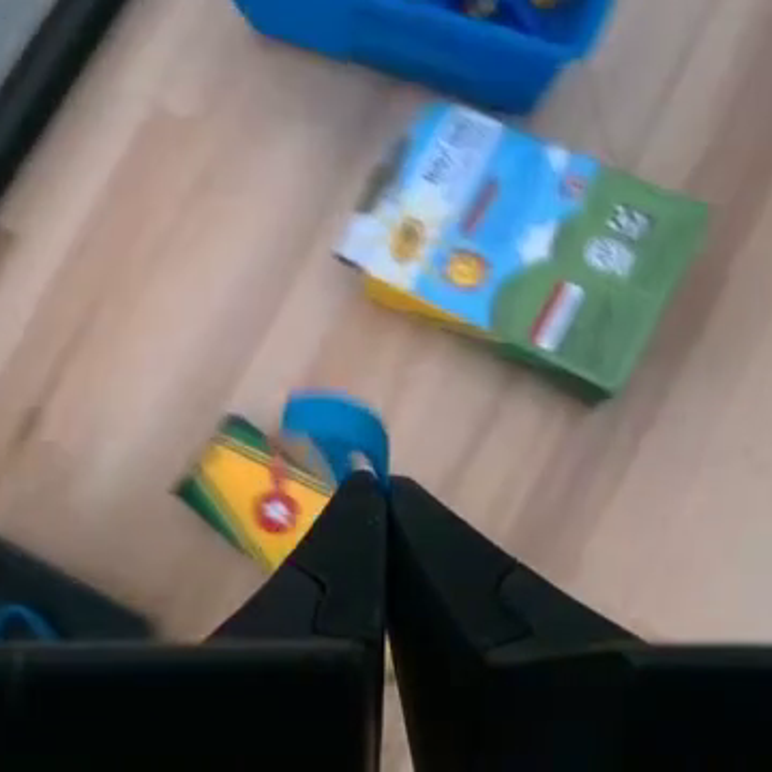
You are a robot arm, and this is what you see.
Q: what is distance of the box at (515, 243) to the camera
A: 9.3in.
